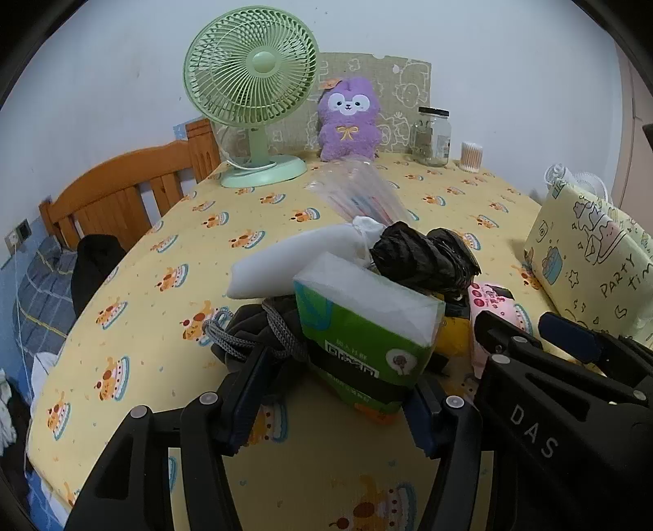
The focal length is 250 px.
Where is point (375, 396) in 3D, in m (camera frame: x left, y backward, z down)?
(-0.019, -0.097, 0.046)

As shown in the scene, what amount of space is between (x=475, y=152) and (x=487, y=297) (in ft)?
1.622

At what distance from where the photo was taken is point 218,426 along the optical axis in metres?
0.064

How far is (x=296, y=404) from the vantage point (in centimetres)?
12.2

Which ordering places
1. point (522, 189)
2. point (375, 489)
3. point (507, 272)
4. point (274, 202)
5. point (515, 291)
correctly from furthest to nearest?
point (522, 189)
point (274, 202)
point (507, 272)
point (515, 291)
point (375, 489)

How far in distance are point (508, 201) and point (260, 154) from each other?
1.552 feet

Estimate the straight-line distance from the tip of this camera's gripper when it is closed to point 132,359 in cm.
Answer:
14.6

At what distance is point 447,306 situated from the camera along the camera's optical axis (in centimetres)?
13.3

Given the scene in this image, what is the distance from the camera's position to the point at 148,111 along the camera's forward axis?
43.3 cm

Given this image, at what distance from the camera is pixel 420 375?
0.079m

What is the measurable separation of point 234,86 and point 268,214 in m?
0.201

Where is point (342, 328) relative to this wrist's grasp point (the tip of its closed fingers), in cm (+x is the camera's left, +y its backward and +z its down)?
(-0.5, 4.3, -2.0)

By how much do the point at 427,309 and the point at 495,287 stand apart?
0.146 metres

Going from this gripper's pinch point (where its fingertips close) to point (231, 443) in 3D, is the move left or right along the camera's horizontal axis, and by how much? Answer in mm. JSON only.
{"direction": "left", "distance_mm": 28}

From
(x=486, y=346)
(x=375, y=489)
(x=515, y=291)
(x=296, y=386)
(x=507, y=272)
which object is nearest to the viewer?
(x=375, y=489)

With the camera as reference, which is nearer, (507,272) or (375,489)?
(375,489)

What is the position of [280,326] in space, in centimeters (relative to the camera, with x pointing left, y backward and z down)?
(2.1, -10.8, 1.8)

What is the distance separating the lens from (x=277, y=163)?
0.434 meters

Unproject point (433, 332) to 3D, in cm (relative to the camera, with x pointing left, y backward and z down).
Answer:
(-3.1, -7.0, 1.4)

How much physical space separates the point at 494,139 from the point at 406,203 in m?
0.550

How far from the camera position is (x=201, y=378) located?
13.3 centimetres

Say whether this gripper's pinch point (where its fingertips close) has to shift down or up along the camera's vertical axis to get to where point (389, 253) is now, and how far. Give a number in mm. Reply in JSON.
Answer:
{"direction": "up", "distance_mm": 51}

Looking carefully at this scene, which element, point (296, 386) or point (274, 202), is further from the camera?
point (274, 202)

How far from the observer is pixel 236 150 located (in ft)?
1.848

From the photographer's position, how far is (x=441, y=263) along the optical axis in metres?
0.126

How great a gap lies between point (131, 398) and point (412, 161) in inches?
25.29

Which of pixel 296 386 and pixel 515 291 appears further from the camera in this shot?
pixel 515 291
